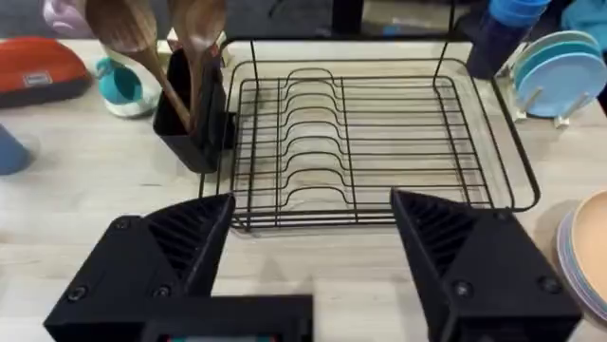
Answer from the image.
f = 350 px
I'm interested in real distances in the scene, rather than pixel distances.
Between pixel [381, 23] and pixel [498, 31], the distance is 1353 mm.
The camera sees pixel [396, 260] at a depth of 455 mm.
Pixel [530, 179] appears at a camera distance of 428 mm.
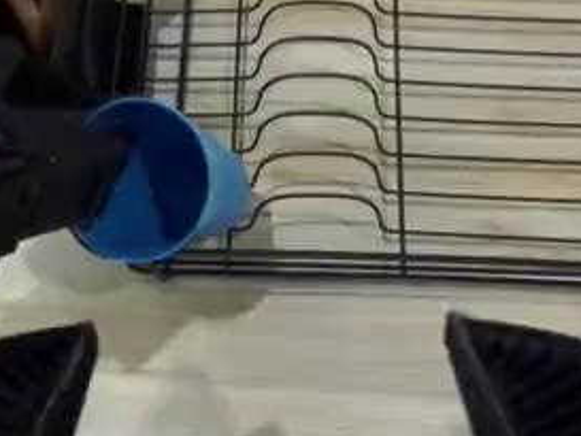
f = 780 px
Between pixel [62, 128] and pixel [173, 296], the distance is 196 mm.
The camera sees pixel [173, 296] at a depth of 485 mm.
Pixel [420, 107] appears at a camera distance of 537 mm.
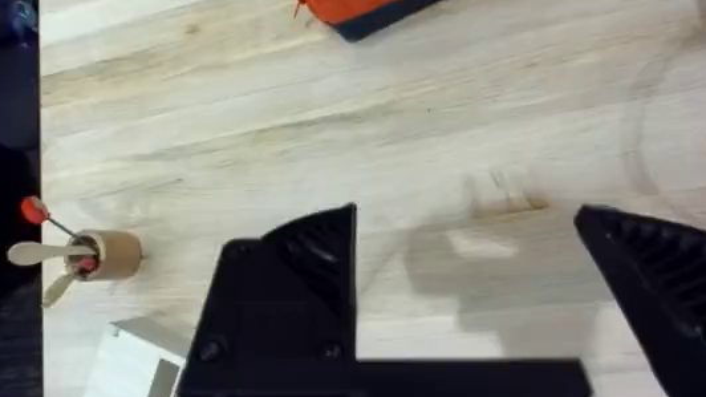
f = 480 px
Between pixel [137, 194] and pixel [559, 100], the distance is 497 mm.
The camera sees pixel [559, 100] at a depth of 475 mm.
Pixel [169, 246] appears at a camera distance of 582 mm.
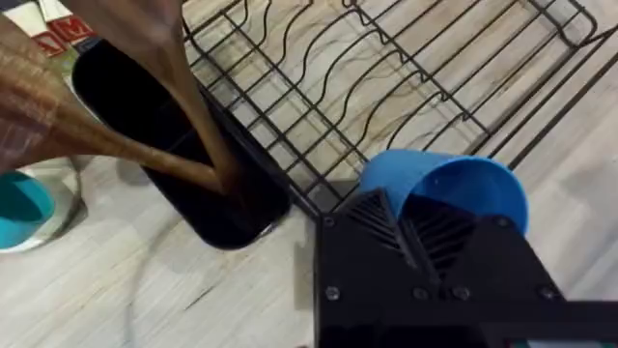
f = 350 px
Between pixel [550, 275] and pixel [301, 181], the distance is 252 mm.
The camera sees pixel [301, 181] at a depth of 330 mm.
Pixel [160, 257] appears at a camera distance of 309 mm.
